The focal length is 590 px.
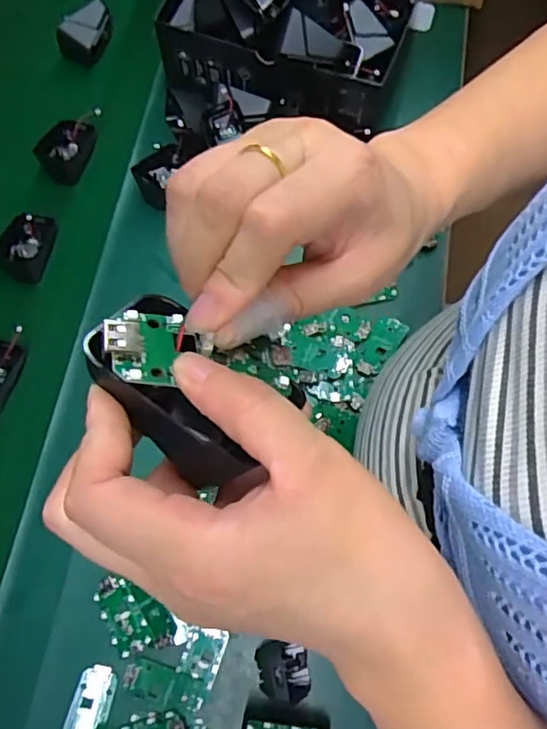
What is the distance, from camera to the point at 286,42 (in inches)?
21.74

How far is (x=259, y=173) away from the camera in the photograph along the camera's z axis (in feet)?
0.582

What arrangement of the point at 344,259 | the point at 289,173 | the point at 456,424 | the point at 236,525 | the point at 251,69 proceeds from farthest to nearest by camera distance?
the point at 251,69
the point at 456,424
the point at 344,259
the point at 289,173
the point at 236,525

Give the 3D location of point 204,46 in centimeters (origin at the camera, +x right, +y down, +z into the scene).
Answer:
(-7.0, -32.2, 60.2)

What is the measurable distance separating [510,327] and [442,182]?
0.217 ft

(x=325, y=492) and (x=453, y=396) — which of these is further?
(x=453, y=396)

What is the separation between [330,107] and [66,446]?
0.436 meters

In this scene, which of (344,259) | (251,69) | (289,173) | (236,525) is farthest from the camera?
(251,69)

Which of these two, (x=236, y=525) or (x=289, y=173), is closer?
(x=236, y=525)

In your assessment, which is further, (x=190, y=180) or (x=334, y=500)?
(x=190, y=180)

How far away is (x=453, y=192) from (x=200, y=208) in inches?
4.83

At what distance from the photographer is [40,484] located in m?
0.530

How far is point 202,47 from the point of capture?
0.603 meters

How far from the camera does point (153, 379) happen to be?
0.608ft

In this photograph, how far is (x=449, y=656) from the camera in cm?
16.5

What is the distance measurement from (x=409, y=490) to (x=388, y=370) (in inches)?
3.71

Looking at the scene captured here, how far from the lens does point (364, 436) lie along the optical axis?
39.8 centimetres

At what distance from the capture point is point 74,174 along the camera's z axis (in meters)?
0.643

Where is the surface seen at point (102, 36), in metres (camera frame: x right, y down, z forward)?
(-0.202, -0.386, 0.703)

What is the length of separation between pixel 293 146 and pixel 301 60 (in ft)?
1.461

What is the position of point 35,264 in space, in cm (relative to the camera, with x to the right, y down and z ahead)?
(-23.9, -10.0, 59.2)

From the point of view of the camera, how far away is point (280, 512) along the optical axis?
6.25 inches

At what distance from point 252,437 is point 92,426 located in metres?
0.050
